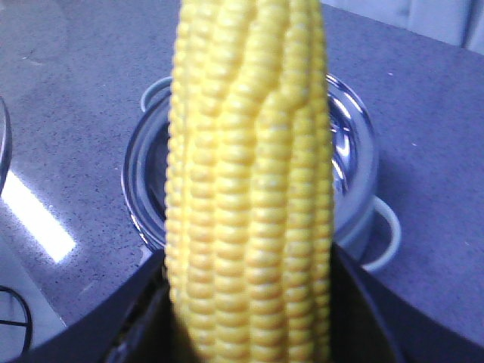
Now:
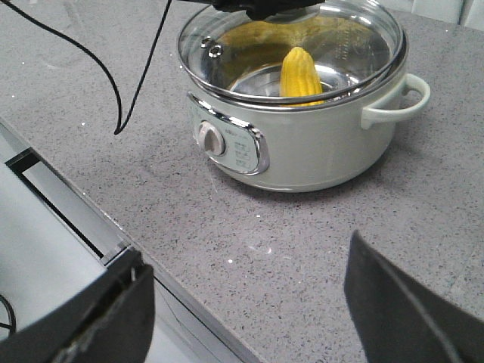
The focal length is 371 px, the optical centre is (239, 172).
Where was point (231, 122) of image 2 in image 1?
hidden
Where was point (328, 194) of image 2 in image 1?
hidden
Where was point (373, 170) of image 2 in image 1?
hidden
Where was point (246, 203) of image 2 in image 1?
hidden
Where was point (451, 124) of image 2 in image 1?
[442, 203]
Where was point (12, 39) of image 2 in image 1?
out of view
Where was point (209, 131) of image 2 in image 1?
hidden
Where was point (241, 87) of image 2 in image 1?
hidden
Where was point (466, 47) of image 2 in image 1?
[469, 83]
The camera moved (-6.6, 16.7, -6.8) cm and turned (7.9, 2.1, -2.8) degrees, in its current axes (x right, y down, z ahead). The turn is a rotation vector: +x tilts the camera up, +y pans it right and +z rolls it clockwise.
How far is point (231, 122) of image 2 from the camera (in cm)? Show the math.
Same point in image 1: hidden, so can't triangulate
Estimated depth ≈ 35.9 cm
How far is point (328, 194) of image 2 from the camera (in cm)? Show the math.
Same point in image 1: hidden, so can't triangulate
Estimated depth ≈ 43.1 cm
